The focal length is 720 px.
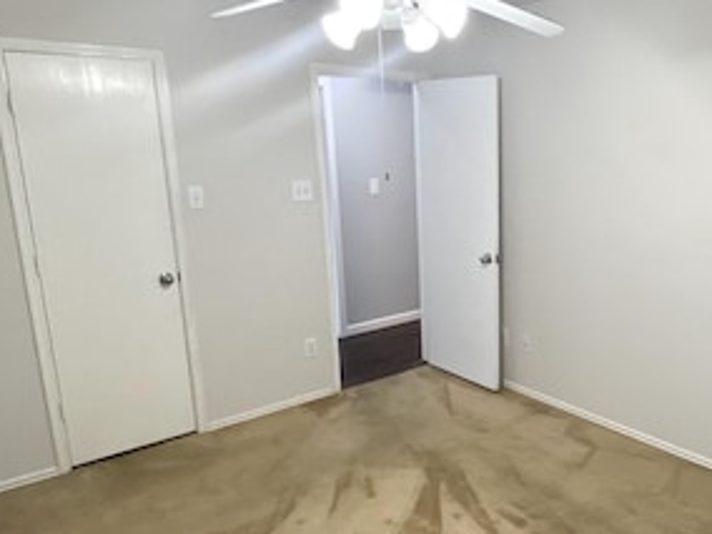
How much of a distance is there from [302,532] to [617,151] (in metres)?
2.41

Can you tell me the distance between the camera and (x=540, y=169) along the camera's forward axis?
4.20 meters

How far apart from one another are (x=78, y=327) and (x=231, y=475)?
1049 mm

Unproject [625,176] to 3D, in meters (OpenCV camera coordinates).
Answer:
(1.39, -0.47, 3.62)

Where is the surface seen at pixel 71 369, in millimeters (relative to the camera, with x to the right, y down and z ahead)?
(-1354, 538, 3975)

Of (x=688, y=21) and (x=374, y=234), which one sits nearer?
(x=688, y=21)

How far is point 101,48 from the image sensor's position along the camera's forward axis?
3922mm

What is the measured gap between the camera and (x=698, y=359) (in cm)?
331

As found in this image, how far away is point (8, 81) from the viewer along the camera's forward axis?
147 inches

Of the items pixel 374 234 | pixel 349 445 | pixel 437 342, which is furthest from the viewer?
pixel 374 234

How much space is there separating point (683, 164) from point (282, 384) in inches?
106

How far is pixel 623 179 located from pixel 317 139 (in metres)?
1.85

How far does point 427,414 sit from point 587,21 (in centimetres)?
236

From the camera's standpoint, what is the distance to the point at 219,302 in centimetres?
436

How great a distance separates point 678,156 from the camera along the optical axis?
3.32 meters

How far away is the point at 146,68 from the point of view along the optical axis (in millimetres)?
4061

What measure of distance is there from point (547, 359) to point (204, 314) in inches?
78.7

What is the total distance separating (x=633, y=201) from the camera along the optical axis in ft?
11.8

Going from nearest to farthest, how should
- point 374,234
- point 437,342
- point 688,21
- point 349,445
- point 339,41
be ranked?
point 339,41, point 688,21, point 349,445, point 437,342, point 374,234

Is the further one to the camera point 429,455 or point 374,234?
point 374,234

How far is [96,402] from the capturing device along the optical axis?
4049mm

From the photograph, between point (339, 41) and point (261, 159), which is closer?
point (339, 41)

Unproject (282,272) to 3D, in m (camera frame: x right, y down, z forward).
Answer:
(-0.39, 0.05, 4.54)
